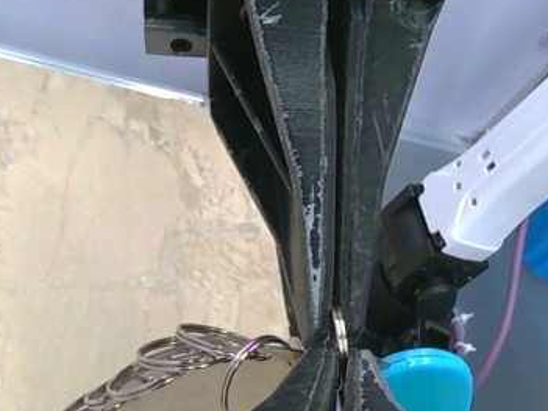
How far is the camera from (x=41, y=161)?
53.1 cm

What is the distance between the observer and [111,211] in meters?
0.527

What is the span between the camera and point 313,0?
0.412 ft

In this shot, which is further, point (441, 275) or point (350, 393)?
point (441, 275)

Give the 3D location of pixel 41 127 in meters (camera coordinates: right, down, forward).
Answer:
(-0.192, -0.064, 0.553)

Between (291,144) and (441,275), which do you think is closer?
(291,144)

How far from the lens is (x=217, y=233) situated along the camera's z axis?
55.8 centimetres

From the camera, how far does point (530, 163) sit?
1.266 ft

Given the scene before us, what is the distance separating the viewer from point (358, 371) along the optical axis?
0.118 meters

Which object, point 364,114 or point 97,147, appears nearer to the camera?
point 364,114

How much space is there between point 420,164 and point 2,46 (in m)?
0.453

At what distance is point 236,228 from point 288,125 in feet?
1.446

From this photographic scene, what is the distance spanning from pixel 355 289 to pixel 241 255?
41.5 centimetres

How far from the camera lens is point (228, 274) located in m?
0.535

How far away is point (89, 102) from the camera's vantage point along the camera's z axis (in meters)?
0.594

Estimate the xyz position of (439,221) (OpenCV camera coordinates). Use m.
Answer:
(0.122, 0.011, 0.440)

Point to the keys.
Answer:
[153, 361]

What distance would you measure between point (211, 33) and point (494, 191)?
0.298 m
